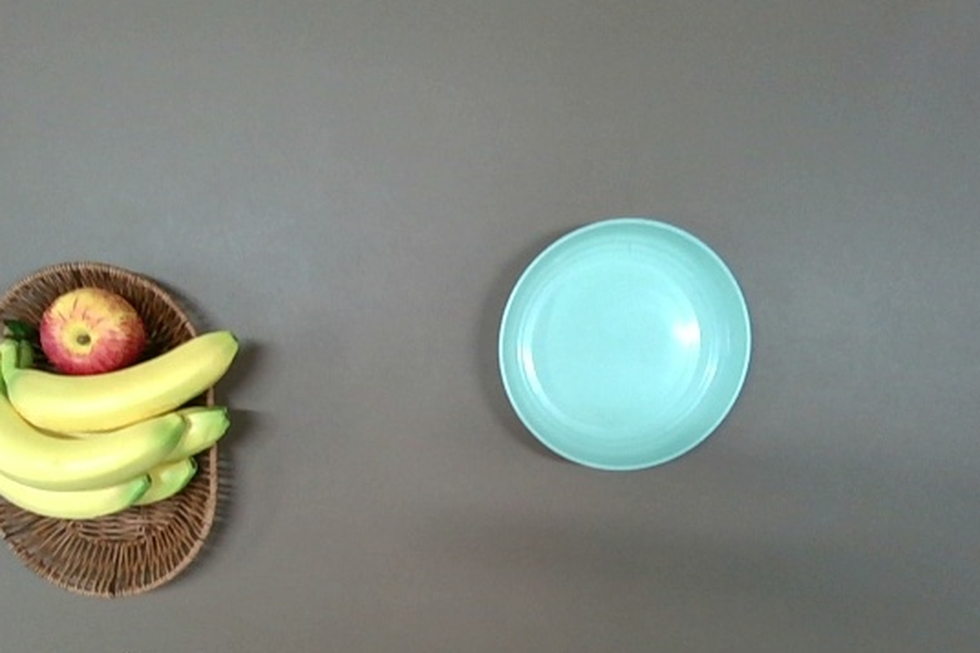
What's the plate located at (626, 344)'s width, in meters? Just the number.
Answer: 0.199
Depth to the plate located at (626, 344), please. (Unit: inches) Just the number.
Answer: 22.9
